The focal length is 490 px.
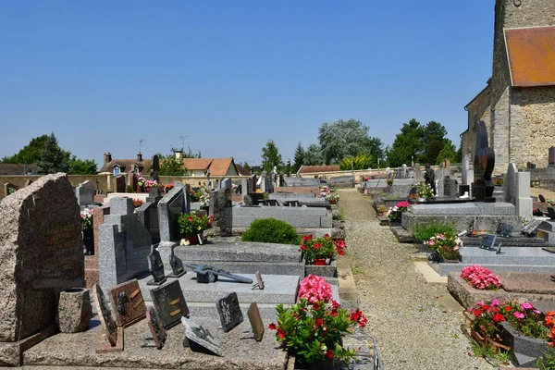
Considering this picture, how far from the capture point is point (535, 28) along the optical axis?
31.1m

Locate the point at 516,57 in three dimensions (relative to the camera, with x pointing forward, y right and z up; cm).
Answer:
(2973, 1441, 767)

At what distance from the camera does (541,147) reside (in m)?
29.2

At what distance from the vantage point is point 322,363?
14.6ft

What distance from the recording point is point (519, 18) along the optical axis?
103 feet

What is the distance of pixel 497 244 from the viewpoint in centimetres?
990

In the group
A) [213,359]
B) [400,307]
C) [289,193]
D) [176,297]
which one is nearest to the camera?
[213,359]

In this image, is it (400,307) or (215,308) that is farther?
(400,307)

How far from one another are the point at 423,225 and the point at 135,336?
32.2ft

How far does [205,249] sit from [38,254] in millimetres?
4103

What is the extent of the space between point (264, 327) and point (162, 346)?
107 cm

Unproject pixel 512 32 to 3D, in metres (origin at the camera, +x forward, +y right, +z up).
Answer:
(31.17, 14.88, 9.62)

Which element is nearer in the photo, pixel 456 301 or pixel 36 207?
pixel 36 207

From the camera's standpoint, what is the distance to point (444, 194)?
18.7m

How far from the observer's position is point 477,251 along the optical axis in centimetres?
962

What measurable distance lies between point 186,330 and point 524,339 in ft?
11.9

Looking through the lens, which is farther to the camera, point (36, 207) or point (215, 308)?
point (215, 308)

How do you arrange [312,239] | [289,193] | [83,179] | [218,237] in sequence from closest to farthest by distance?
1. [312,239]
2. [218,237]
3. [289,193]
4. [83,179]

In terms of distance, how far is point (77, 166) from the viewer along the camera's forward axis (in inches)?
2351

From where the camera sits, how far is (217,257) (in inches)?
327

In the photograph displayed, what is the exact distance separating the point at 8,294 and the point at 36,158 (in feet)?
237

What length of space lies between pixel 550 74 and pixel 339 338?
29.5m

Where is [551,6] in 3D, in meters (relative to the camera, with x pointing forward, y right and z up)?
(31.05, 17.26, 11.21)
